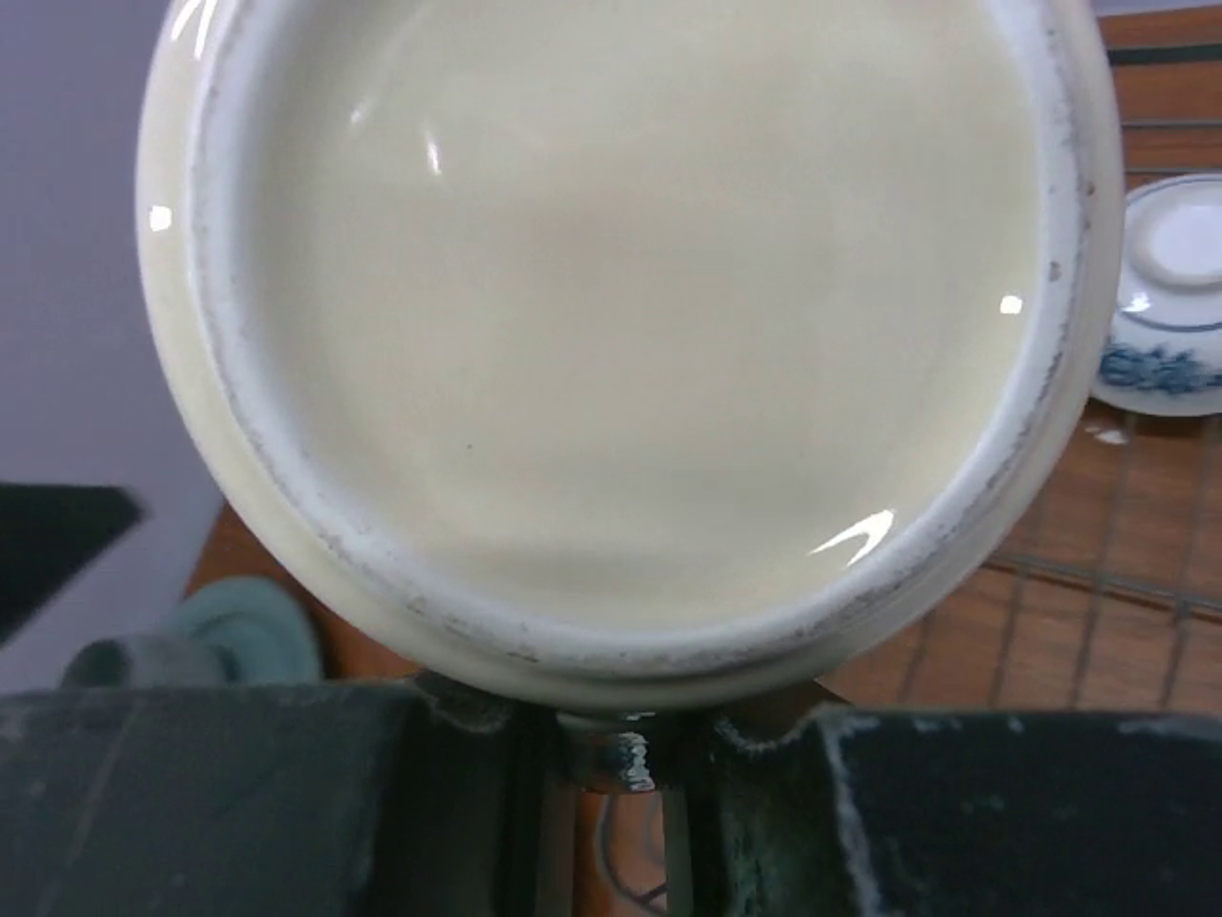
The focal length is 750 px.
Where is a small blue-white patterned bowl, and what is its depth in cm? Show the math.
Position in the image: (1159, 367)
Opposite edges: (1157, 182), (1157, 415)
Span in pixels = 415 - 182 = 233 px
Real span ~ 10.6 cm
Depth = focal length * real span / span in pixels = 750 * 10.6 / 233 = 34.1 cm
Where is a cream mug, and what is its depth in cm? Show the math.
Position in the image: (634, 344)
Opposite edges: (161, 354), (1096, 354)
Span in pixels = 1096 - 161 = 935 px
Real span ~ 9.2 cm
Depth = focal length * real span / span in pixels = 750 * 9.2 / 935 = 7.4 cm
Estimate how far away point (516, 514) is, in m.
0.07
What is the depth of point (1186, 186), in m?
0.33
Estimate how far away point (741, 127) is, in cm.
7.5
